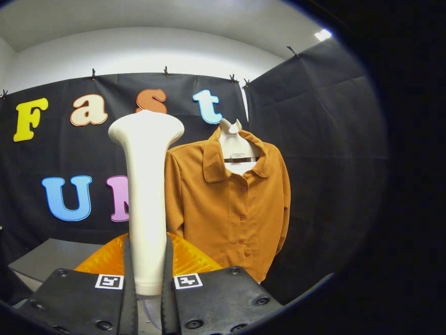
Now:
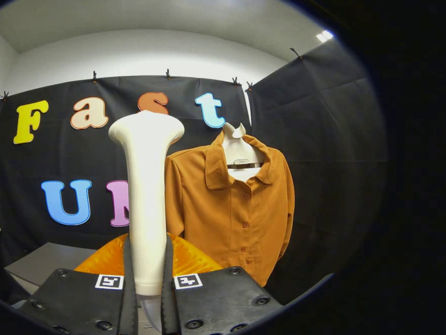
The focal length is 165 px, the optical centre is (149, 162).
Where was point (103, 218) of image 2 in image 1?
[104, 214]
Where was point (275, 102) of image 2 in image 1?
[271, 99]
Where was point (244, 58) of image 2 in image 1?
[242, 56]
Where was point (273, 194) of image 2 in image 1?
[269, 187]
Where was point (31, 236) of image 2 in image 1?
[32, 232]
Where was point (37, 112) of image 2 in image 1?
[36, 109]
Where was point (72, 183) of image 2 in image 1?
[73, 180]
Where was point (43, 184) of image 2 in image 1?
[43, 181]
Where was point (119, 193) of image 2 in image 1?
[119, 188]
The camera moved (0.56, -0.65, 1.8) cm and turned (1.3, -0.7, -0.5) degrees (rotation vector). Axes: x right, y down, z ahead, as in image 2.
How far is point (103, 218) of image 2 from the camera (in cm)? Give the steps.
Match in image 1: (104, 214)
Lens distortion: too large to triangulate
Depth ≈ 85.9 cm
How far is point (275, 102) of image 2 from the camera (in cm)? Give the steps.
Match in image 1: (271, 99)
Lens distortion: too large to triangulate
Depth ≈ 77.5 cm
